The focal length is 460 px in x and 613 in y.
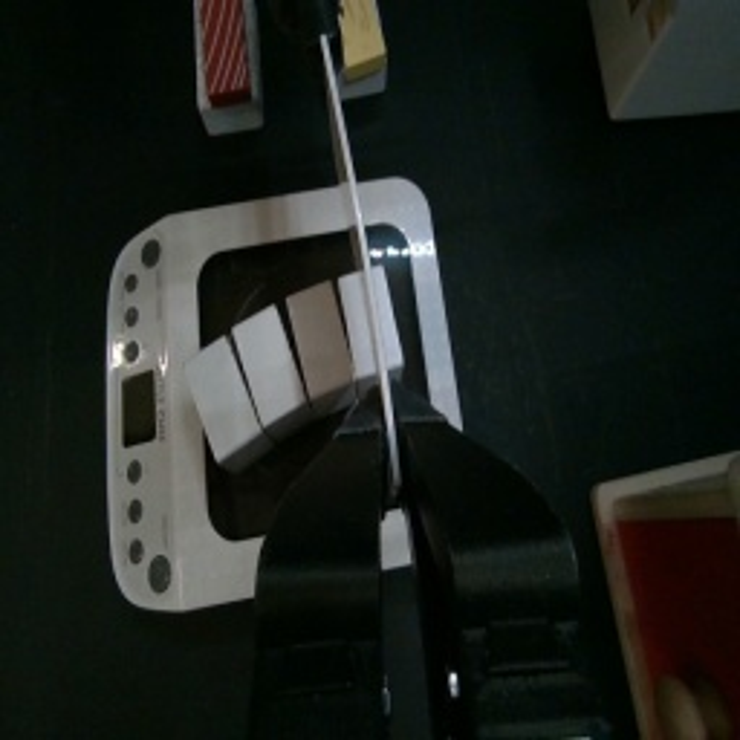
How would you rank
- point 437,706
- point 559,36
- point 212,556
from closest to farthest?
1. point 437,706
2. point 212,556
3. point 559,36

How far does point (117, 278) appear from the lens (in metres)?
0.26

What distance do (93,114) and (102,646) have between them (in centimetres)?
25.4

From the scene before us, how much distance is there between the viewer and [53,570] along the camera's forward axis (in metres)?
0.25

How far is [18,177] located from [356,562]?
341 millimetres

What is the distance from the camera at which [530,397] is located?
270 mm

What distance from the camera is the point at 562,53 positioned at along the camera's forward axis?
0.32 metres

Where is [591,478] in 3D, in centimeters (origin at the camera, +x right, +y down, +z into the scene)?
(12.8, 4.3, 26.1)

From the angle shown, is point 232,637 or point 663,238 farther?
point 663,238

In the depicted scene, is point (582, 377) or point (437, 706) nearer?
point (437, 706)

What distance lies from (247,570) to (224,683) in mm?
54

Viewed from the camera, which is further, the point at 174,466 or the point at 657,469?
the point at 657,469

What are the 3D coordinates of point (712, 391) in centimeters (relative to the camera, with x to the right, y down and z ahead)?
(20.7, 0.5, 27.2)

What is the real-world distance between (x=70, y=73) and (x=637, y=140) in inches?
15.33

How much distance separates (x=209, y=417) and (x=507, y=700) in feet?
0.55

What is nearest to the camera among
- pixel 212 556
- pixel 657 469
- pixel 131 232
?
pixel 212 556

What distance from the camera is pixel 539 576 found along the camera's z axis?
2.83 inches

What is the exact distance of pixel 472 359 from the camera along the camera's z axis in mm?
274

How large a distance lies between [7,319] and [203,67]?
0.17 metres

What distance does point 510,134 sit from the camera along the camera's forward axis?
11.99 inches

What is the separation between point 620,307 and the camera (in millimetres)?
282

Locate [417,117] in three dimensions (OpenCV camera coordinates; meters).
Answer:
(0.032, -0.133, 0.306)

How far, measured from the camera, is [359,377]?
7.81 inches
